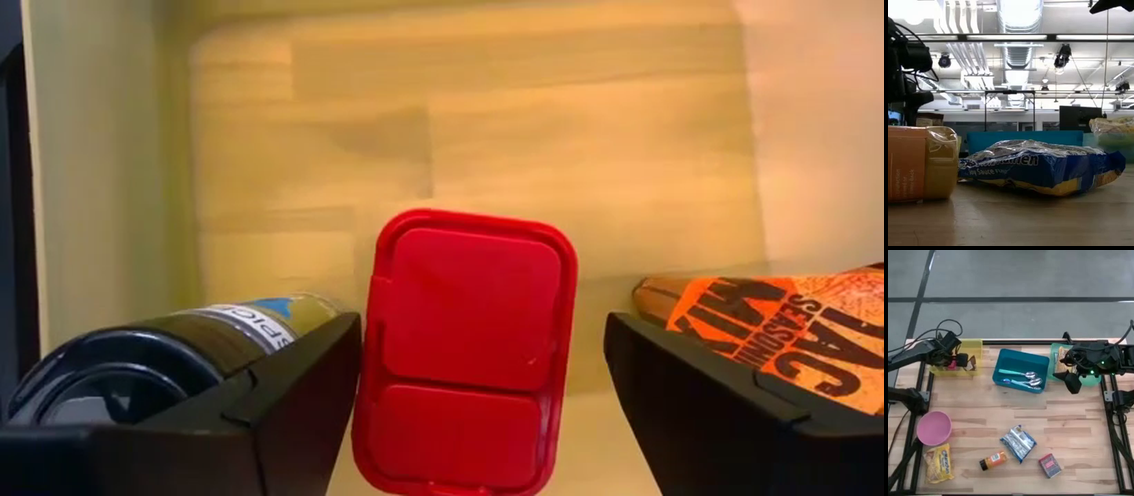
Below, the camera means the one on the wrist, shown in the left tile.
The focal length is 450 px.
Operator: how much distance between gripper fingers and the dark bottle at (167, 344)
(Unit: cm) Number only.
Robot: 6.7
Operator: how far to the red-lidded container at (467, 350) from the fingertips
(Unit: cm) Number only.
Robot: 1.1
